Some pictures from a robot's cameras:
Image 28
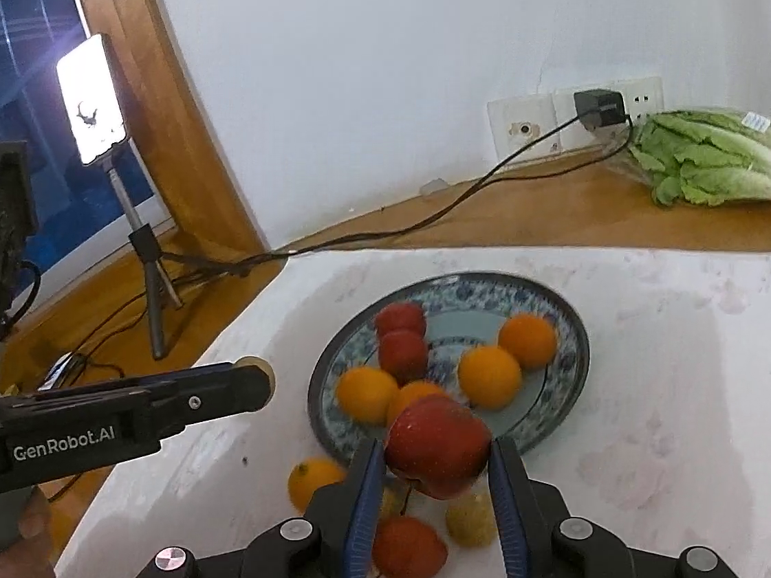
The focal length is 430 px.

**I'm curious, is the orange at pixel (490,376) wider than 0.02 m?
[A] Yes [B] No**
[A]

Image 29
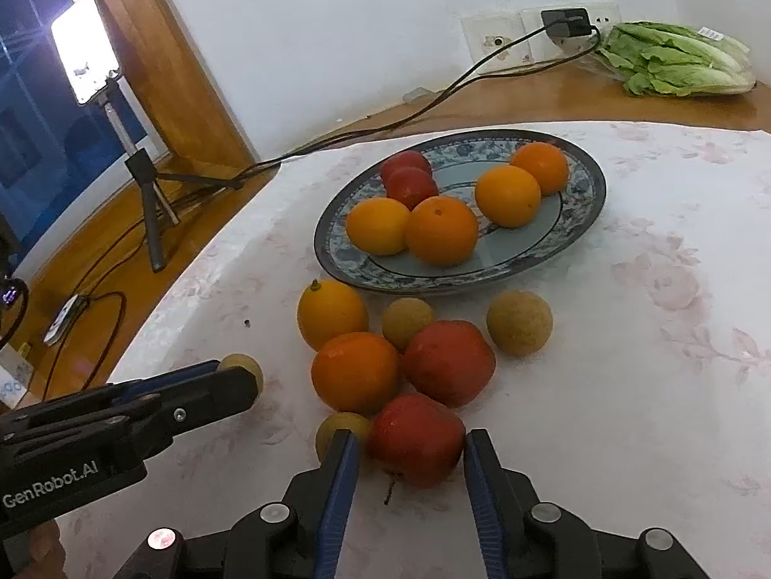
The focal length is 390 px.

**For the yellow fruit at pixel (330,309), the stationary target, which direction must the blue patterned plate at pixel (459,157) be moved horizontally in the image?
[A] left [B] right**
[A]

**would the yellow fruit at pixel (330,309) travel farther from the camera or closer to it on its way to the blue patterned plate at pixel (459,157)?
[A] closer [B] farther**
[B]

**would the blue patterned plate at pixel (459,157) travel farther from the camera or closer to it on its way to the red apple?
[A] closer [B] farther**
[A]

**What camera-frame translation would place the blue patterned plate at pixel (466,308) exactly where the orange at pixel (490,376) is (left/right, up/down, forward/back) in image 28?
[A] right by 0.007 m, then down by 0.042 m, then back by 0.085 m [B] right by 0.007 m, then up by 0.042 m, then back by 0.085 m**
[A]

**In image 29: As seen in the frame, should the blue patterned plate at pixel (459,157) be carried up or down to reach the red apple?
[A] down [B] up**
[A]

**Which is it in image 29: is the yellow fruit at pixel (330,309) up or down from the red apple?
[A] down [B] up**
[B]

